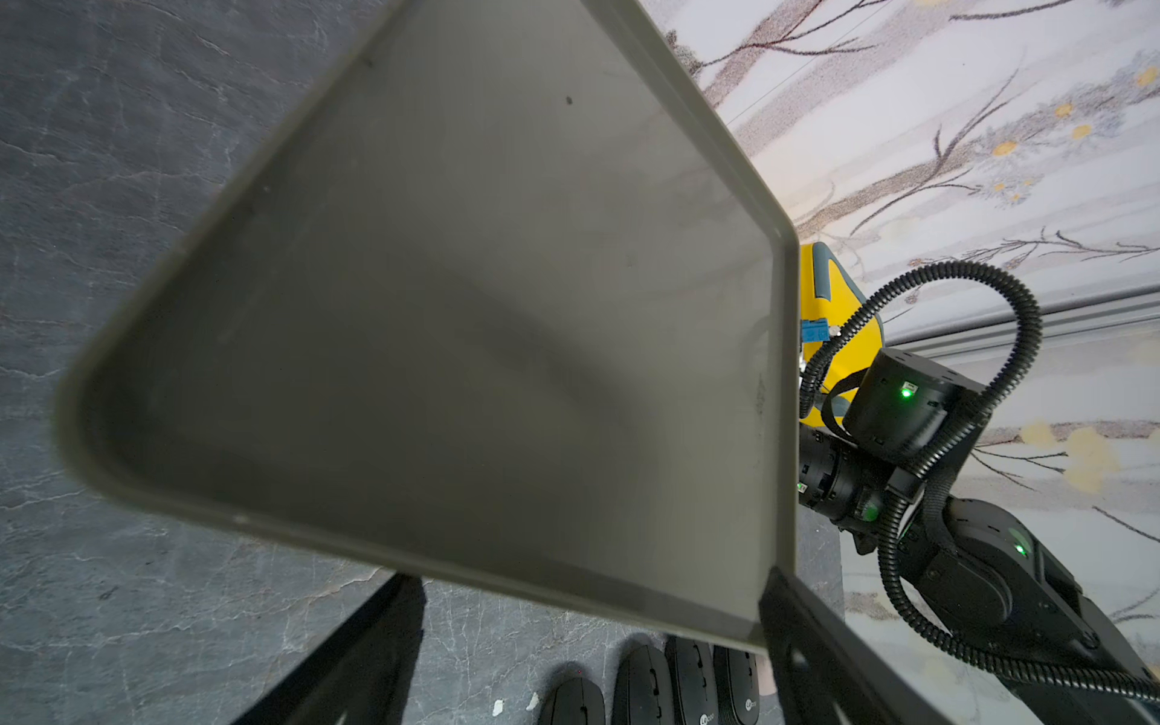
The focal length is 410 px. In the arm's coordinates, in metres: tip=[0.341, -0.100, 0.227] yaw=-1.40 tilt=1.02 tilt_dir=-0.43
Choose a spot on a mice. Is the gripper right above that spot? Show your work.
Mice: at (574, 701)
Spot straight below the gripper: (554, 579)
Error right in the picture ≈ 0.163 m
Error up in the picture ≈ -0.117 m
Picture right, in the arm's axes = (cos(yaw), sin(yaw)) = (cos(-1.40), sin(-1.40)) = (0.170, -0.985)
Picture up, in the arm's axes = (-sin(yaw), cos(yaw)) = (0.985, 0.170)
Move = error right · picture right + error up · picture up = 0.163 · (0.170, -0.985) + (-0.117) · (0.985, 0.170) = (-0.088, -0.180) m
Target = tip + move = (0.341, -0.100) + (-0.088, -0.180) = (0.253, -0.280) m
Distance to move = √((-0.088)² + (-0.180)²) = 0.200 m
Lined up (within 0.02 m)? 0.200 ≥ 0.02, so no
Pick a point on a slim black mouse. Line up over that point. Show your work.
Slim black mouse: at (642, 701)
Spot straight below the gripper: (554, 579)
Error right in the picture ≈ 0.234 m
Error up in the picture ≈ -0.134 m
Picture right, in the arm's axes = (cos(yaw), sin(yaw)) = (cos(-1.40), sin(-1.40)) = (0.170, -0.985)
Picture up, in the arm's axes = (-sin(yaw), cos(yaw)) = (0.985, 0.170)
Move = error right · picture right + error up · picture up = 0.234 · (0.170, -0.985) + (-0.134) · (0.985, 0.170) = (-0.092, -0.253) m
Target = tip + move = (0.341, -0.100) + (-0.092, -0.253) = (0.249, -0.353) m
Distance to move = √((-0.092)² + (-0.253)²) = 0.269 m
Lined up before the move (within 0.02 m)? 0.269 ≥ 0.02, so no
